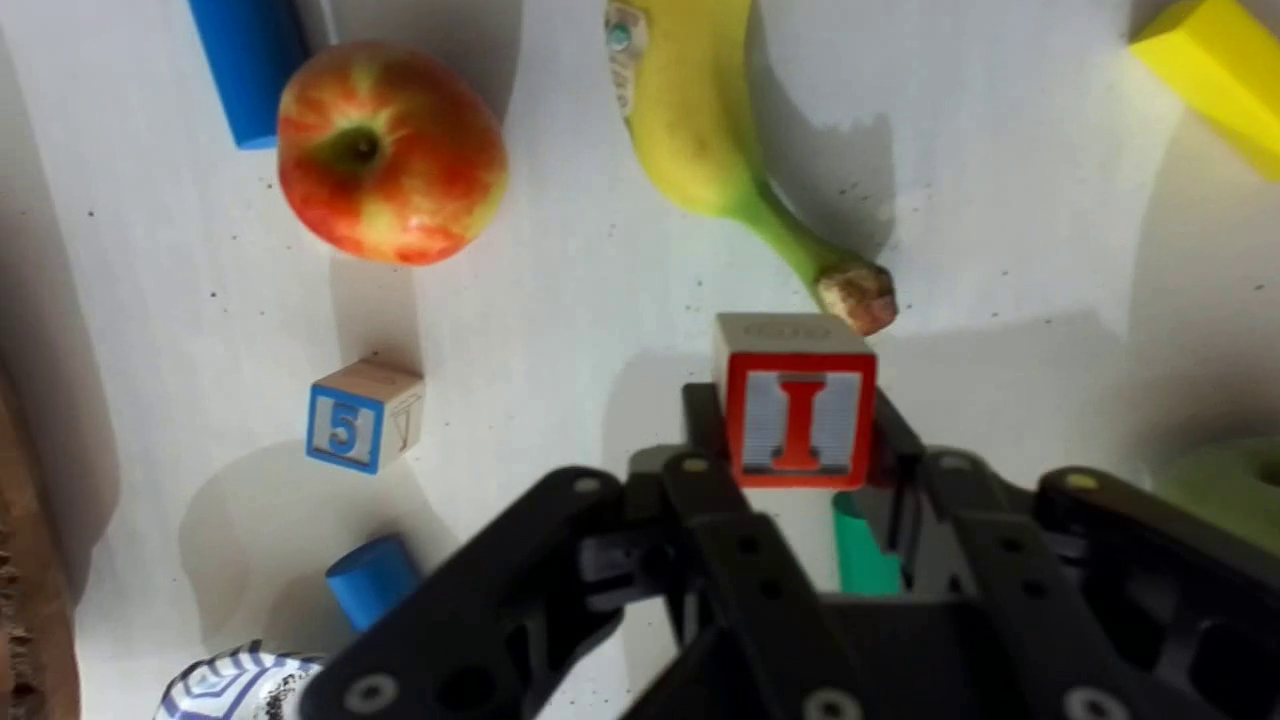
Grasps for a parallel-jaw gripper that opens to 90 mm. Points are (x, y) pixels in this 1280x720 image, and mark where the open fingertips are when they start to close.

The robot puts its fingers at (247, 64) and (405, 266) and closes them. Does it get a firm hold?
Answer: No

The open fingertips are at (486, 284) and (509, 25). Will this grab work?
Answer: No

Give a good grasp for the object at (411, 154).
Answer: [[401, 9], [425, 289]]

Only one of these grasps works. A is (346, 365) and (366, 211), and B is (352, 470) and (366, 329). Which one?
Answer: B

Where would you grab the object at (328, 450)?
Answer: [[307, 365], [457, 406]]

